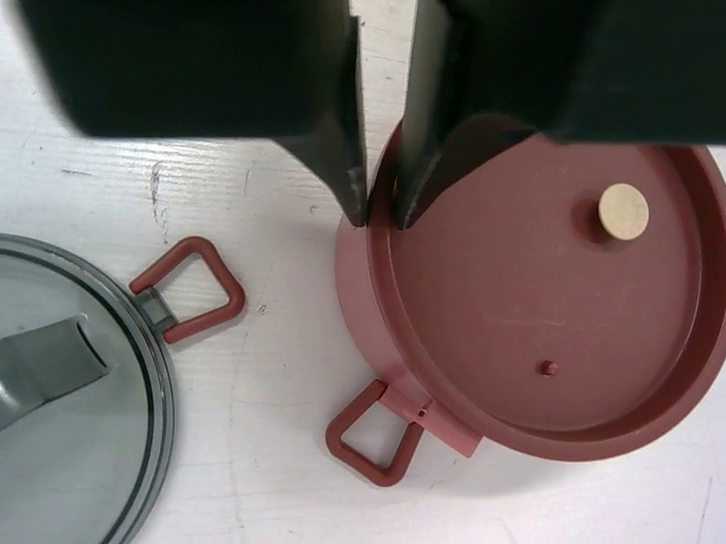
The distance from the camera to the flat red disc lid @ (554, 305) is 154 mm.
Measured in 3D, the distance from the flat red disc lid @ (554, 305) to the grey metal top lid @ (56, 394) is 168 mm.
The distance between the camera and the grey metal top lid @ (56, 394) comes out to 142 mm.
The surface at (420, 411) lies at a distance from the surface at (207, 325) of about 93 mm.
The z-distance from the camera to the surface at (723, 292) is 163 mm.
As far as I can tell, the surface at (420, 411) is 148 mm from the camera.
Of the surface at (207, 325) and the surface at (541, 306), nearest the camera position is the surface at (541, 306).
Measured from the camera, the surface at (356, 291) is 173 mm away.
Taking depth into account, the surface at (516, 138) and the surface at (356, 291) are 106 mm apart.
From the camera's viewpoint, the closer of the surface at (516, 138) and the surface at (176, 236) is the surface at (516, 138).
